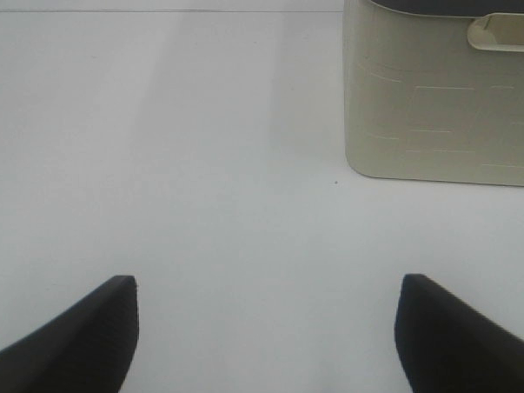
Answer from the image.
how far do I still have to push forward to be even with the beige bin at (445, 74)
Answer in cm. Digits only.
24.9
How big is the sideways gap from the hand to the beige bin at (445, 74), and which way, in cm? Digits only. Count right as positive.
14.5
